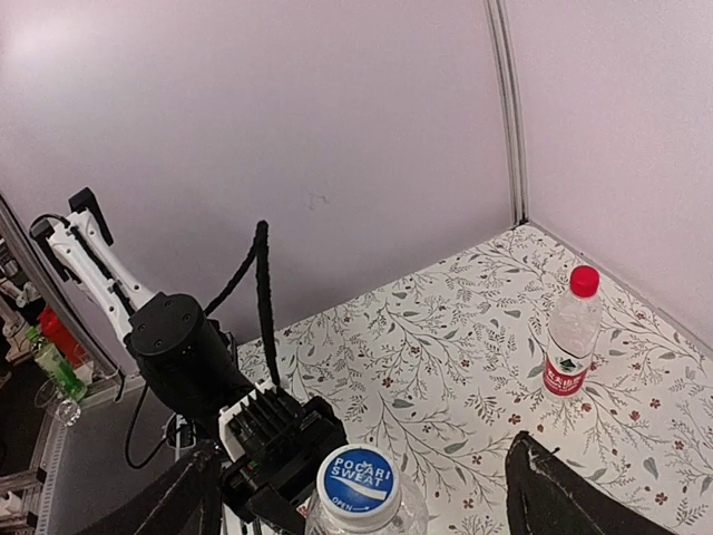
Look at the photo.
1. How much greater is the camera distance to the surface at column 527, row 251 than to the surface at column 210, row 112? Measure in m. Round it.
0.17
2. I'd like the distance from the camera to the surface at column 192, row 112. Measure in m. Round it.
0.56
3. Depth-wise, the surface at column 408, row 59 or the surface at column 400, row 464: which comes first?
surface at column 400, row 464
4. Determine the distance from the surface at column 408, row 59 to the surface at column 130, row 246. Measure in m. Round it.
0.63
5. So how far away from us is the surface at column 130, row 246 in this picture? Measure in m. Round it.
0.63
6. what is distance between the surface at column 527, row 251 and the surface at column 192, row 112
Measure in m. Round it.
0.70
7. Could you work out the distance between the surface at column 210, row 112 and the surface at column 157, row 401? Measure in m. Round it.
0.56
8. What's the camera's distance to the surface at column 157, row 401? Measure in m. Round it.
0.66
